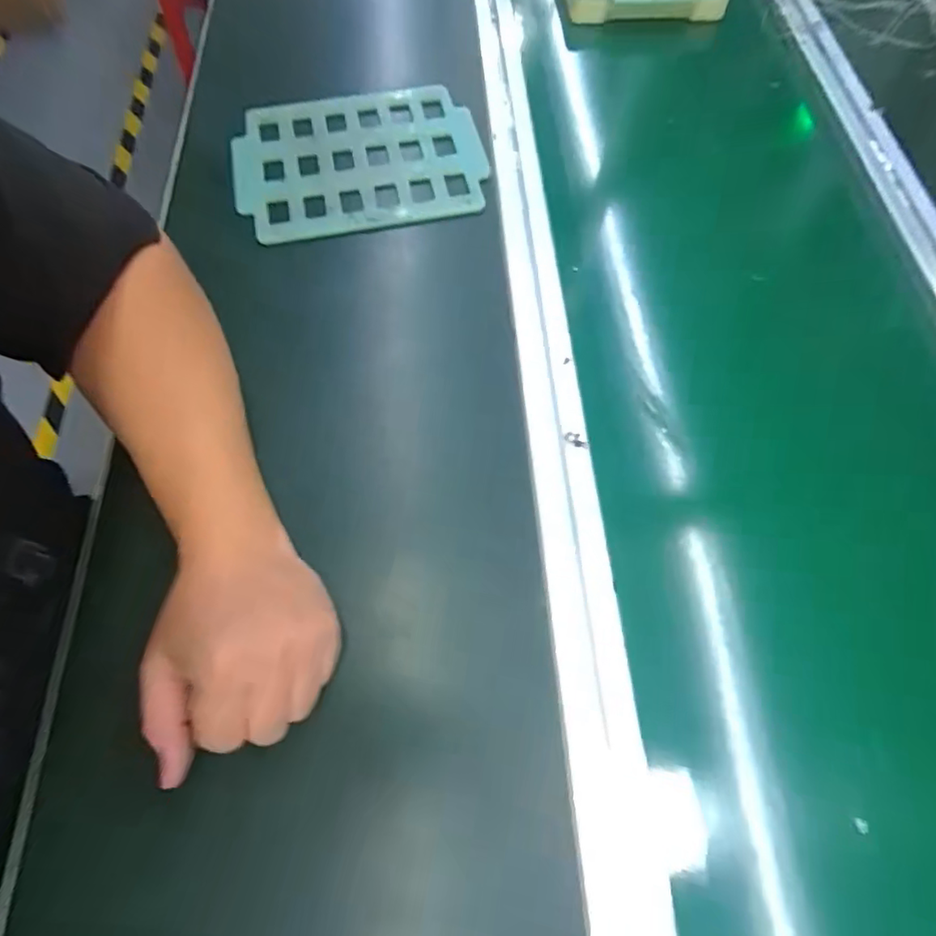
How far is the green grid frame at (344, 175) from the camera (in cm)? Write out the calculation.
Opposite edges: (233, 185), (484, 149)
Real size: about 23.9 cm
Size in the image = sqrt((484 - 233)^2 + (185 - 149)^2) = 254 px
Focal length: about 560 px
Distance = focal length * real size / size in the image = 560 * 23.9 / 254 = 52.7 cm
